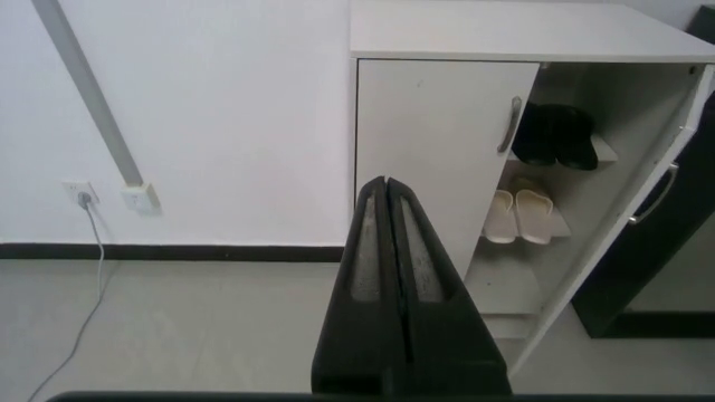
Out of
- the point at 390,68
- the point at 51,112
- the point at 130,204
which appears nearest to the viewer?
the point at 390,68

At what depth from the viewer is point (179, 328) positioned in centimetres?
86.0

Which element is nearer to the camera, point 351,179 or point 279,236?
point 351,179

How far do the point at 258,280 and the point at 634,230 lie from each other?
2.767 feet

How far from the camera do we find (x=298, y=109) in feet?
2.325

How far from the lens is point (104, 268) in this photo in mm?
977

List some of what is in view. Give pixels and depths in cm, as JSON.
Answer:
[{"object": "cabinet", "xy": [514, 27], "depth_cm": 47.6}]

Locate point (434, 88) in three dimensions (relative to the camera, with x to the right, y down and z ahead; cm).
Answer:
(9.1, -13.5, 42.9)

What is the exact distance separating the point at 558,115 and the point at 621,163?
12.6 centimetres

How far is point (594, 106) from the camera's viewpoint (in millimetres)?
633

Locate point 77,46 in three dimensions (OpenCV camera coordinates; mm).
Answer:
(-477, -271, 626)

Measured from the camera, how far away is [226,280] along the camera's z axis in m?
0.954

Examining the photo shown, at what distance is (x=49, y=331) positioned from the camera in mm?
858

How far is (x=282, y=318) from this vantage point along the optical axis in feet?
2.899

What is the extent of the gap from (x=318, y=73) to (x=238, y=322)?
0.599m

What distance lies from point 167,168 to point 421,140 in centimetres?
59.0

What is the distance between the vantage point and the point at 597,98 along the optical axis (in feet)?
2.057

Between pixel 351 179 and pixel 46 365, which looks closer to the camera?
pixel 351 179
